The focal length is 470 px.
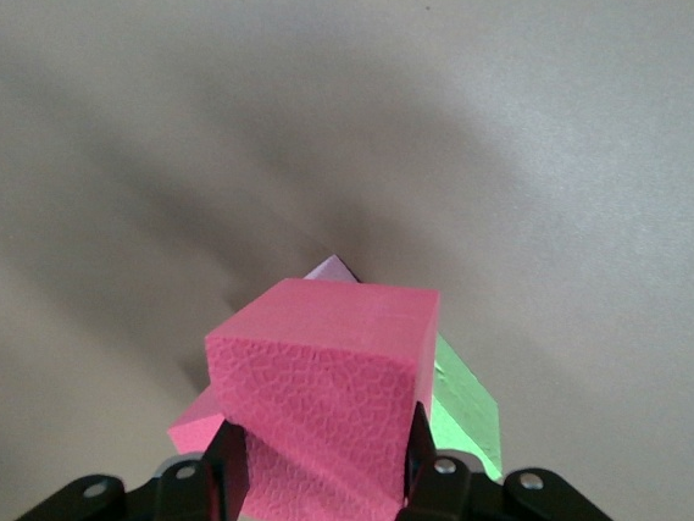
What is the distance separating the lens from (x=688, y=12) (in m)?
0.200

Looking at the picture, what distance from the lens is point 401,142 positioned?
0.798ft

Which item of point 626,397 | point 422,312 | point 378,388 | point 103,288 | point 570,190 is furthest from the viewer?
point 103,288

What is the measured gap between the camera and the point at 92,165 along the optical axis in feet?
0.948

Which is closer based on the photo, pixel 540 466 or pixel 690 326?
pixel 690 326

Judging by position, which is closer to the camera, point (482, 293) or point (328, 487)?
point (328, 487)

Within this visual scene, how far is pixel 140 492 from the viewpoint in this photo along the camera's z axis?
0.116 meters

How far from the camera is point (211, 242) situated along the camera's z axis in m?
0.284

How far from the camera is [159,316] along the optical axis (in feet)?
1.007

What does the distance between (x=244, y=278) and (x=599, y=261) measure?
0.645 feet

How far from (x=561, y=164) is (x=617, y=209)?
3.6 cm

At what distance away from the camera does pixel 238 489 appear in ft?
0.444

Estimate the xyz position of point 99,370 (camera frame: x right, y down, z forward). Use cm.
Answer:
(-17.1, 7.6, 33.0)

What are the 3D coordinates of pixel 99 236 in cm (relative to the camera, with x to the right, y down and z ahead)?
(-15.7, -1.5, 30.1)

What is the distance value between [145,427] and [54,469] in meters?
0.098

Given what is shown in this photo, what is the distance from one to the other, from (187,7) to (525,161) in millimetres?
195

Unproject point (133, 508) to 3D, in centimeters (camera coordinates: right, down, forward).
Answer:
(-4.9, 5.7, 11.0)

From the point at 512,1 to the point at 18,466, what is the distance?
464 millimetres

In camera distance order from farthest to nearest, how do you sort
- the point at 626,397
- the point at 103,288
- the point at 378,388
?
1. the point at 103,288
2. the point at 626,397
3. the point at 378,388

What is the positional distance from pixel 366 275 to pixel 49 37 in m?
0.229

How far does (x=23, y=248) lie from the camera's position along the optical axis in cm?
31.7

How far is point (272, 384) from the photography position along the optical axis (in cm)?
12.8
